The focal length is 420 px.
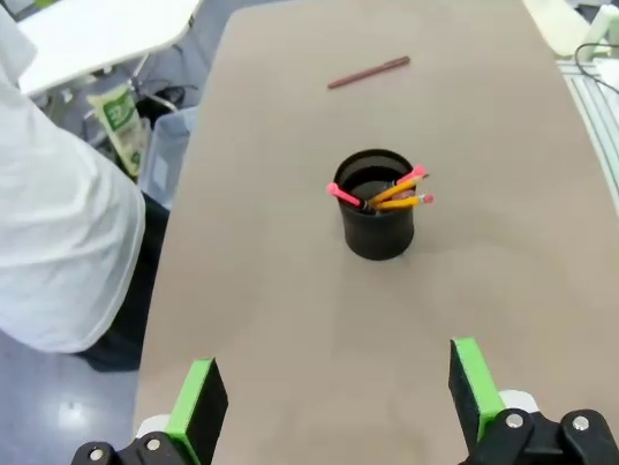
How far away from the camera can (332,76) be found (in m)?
0.636

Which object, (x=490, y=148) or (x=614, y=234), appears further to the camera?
(x=490, y=148)

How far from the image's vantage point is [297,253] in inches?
19.59

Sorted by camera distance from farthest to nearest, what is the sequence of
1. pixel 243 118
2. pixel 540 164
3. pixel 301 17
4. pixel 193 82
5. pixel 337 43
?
pixel 193 82 → pixel 301 17 → pixel 337 43 → pixel 243 118 → pixel 540 164

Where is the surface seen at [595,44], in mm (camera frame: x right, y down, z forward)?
(657, -445, 743)

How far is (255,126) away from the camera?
2.010 ft

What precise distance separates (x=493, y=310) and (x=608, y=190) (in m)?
0.242

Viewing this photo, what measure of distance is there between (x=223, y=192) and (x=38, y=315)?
0.336 metres

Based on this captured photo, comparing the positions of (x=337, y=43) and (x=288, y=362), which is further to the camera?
(x=337, y=43)

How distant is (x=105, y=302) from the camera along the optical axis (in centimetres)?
60.6

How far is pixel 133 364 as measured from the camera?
0.744 m

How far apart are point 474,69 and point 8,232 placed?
28.00 inches

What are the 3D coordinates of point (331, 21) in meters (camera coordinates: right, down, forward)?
(0.037, -0.394, 0.714)

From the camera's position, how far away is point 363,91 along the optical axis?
0.606 meters

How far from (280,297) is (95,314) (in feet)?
1.089

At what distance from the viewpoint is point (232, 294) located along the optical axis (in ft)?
1.600

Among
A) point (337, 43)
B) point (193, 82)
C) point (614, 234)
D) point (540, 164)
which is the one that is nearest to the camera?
point (614, 234)

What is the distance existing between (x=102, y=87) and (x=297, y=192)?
8.228 ft

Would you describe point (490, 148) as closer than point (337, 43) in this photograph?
Yes

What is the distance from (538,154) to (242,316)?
43.6cm

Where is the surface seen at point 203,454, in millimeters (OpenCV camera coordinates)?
(-34, 69, 116)

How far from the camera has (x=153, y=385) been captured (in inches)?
17.70

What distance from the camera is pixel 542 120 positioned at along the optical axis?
1.716 feet
